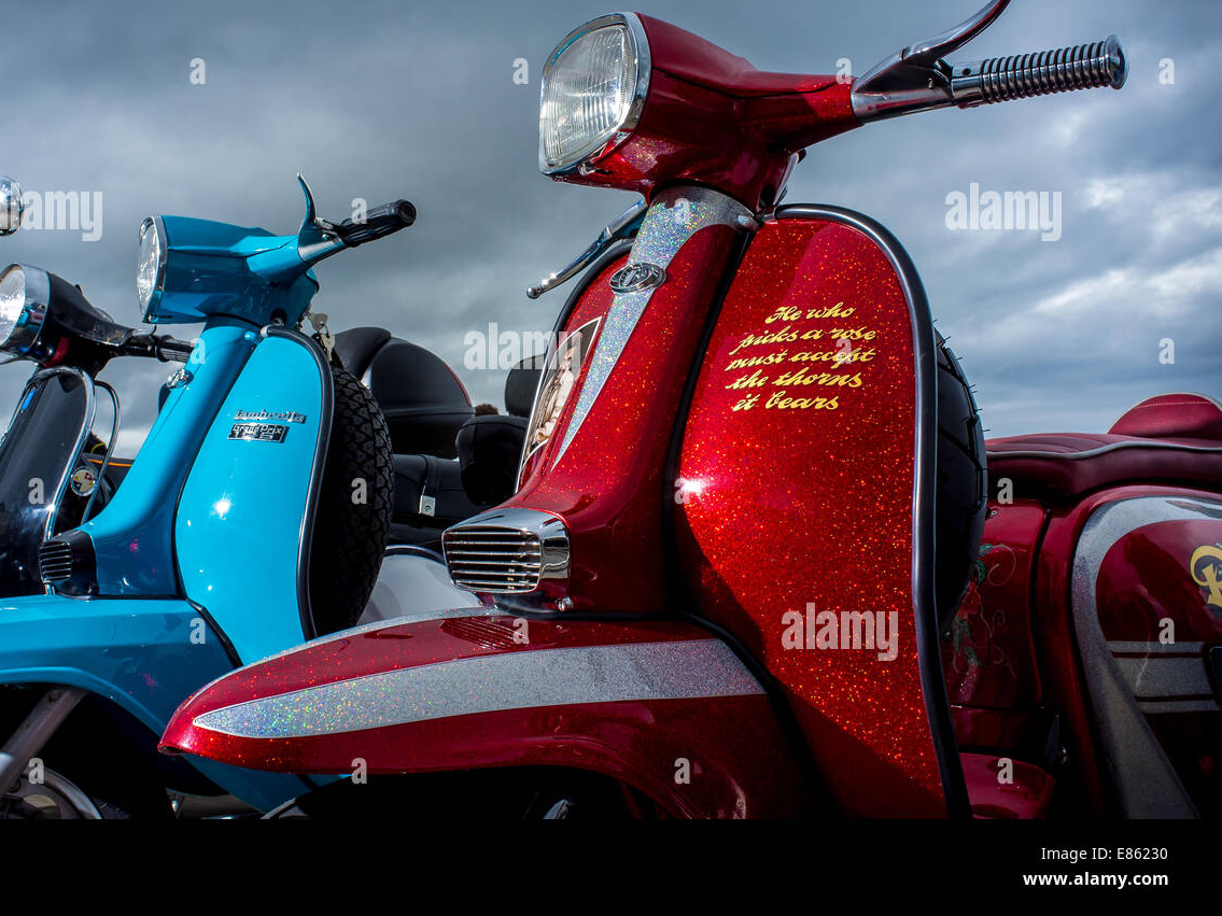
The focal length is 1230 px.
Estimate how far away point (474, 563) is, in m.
1.04
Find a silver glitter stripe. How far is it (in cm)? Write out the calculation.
Location: (494, 690)
Edge pixels: (196, 719), (742, 664)
Size in the image = sqrt((742 - 196)**2 + (719 - 664)**2) = 549 px
Actual size ~ 39.8 cm
Distance from the camera = focal length * actual size / size in the image = 1230 * 39.8 / 549 = 89.2 cm
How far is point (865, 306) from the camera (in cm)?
106.4
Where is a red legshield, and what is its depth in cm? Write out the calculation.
Location: (828, 504)
Edge pixels: (786, 210), (870, 814)
Size in the image = sqrt((870 - 786)**2 + (814 - 210)**2) = 610 px
Actual size ~ 50.8 cm
Distance from the camera = focal length * actual size / size in the image = 1230 * 50.8 / 610 = 102.4 cm
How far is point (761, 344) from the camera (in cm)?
109.1
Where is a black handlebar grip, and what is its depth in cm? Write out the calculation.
Location: (1041, 73)
Edge pixels: (951, 89), (1124, 59)
Size in the image = sqrt((1124 - 951)**2 + (89 - 59)**2) = 176 px
Actual size ~ 14.9 cm
Distance from the camera = focal length * actual size / size in the image = 1230 * 14.9 / 176 = 104.1 cm
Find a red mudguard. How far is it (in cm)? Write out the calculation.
Location: (508, 706)
Edge pixels: (195, 695), (777, 723)
Size in the image = sqrt((777 - 195)**2 + (723 - 695)**2) = 583 px
Actual size ~ 43.1 cm
Distance from the camera = focal length * actual size / size in the image = 1230 * 43.1 / 583 = 90.9 cm
